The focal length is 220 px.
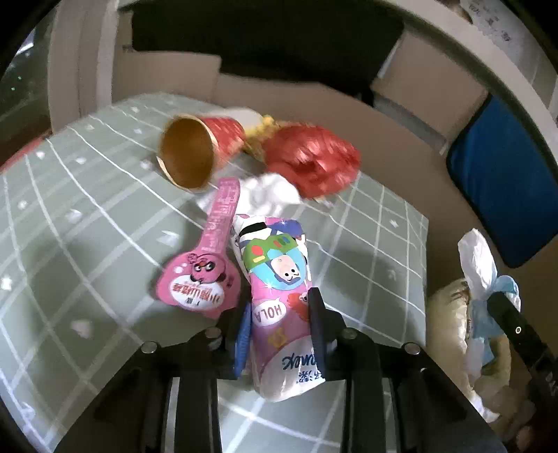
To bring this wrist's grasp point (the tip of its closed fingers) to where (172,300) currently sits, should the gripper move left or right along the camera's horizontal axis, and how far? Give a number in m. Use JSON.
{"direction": "left", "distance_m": 0.062}

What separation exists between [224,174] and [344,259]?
150 millimetres

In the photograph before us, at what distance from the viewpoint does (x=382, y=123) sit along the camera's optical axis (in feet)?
0.90

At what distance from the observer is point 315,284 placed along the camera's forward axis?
0.539 feet

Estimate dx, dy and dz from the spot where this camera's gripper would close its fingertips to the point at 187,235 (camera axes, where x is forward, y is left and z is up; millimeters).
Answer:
(25, 71, 35)

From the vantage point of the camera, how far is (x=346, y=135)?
31.4cm

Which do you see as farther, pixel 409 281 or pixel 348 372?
pixel 409 281

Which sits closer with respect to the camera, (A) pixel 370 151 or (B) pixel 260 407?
(B) pixel 260 407

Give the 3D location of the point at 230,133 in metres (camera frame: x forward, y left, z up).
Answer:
(0.186, 0.047, 0.098)

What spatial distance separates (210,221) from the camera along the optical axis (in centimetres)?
14.5

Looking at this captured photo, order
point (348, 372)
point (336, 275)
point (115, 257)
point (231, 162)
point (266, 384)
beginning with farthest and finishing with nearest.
1. point (231, 162)
2. point (336, 275)
3. point (115, 257)
4. point (266, 384)
5. point (348, 372)

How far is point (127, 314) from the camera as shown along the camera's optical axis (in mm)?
102

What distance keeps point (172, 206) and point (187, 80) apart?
0.38 m

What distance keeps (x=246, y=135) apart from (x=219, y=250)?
177 millimetres

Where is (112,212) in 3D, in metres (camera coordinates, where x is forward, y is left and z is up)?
(0.141, 0.143, 0.020)

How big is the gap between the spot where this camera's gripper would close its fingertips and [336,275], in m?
0.07

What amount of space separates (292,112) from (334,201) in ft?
0.63

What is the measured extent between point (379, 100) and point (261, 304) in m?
0.34

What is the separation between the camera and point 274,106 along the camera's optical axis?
32.8 centimetres

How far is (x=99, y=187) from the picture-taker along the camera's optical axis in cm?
15.0

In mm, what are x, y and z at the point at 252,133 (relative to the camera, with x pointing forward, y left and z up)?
(254, 35, 132)

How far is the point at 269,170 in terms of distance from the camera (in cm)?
20.9

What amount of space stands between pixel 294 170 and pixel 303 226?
2.19 inches

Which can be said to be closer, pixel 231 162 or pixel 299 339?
pixel 299 339

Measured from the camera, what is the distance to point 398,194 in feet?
1.09

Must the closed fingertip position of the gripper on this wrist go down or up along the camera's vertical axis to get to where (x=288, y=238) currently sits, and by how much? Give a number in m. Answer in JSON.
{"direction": "up", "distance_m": 0.033}

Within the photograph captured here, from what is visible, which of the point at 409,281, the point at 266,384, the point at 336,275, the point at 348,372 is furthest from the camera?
the point at 409,281
